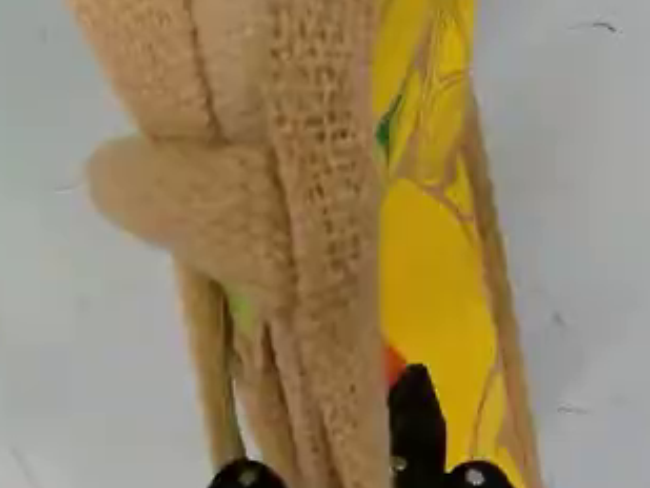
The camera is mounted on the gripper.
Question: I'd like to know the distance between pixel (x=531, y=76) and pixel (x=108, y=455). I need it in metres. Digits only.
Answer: 0.569

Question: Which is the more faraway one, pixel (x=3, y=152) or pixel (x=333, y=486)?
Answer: pixel (x=3, y=152)

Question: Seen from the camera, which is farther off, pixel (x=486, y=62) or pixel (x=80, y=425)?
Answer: pixel (x=80, y=425)

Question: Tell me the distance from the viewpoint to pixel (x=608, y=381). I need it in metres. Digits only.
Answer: 0.480

